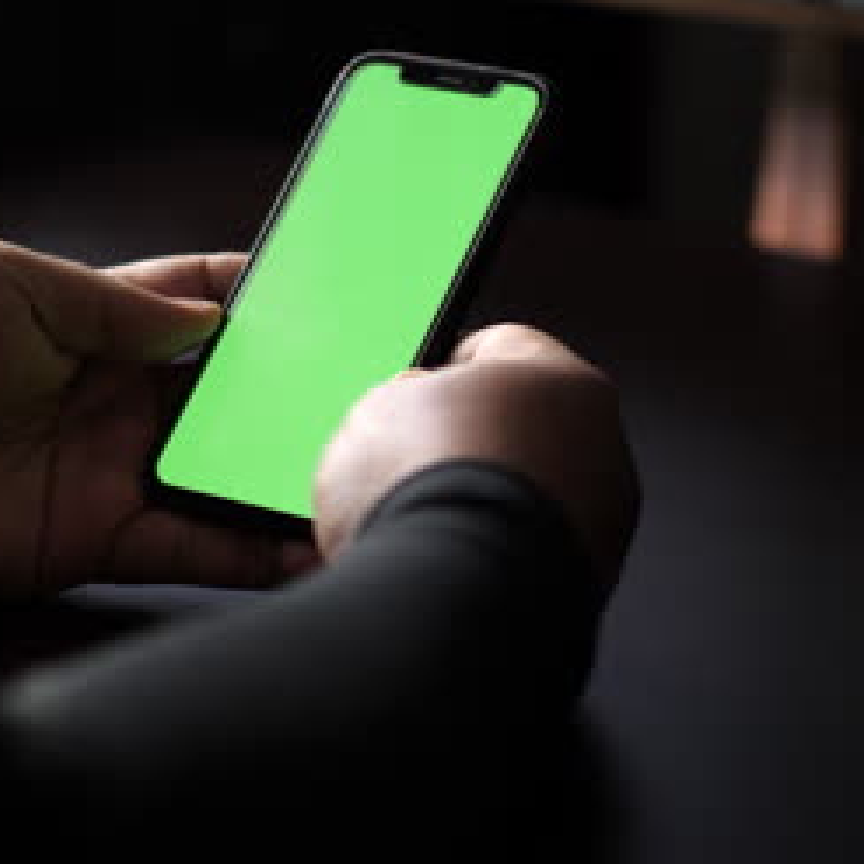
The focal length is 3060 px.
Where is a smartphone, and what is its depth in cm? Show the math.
Pixel: (348, 278)
Endpoints: (201, 508), (480, 68)
Apparent size = sqrt((480 - 201)^2 + (508 - 68)^2) = 521 px
True size: about 14.5 cm
Distance from the camera = focal length * true size / apparent size = 3060 * 14.5 / 521 = 85.2 cm
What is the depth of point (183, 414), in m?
0.84
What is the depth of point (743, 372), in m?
0.95
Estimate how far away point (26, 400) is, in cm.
83.2
